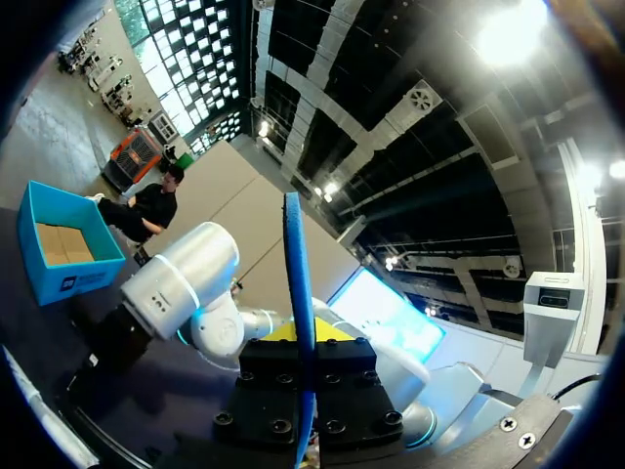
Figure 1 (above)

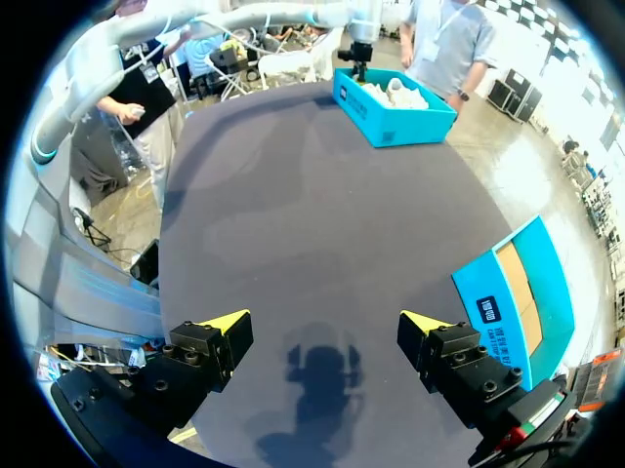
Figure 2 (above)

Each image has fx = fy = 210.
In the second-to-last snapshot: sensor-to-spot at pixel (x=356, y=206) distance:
23.6 ft
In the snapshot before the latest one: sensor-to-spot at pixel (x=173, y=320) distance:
0.7 ft
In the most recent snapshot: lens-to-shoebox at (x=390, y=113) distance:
1.5 ft
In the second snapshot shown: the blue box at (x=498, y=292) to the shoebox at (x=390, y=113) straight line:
1.6 ft
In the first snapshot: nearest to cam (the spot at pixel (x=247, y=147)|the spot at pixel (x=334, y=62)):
The spot at pixel (x=334, y=62)
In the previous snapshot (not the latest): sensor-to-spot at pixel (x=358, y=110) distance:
13.5 ft
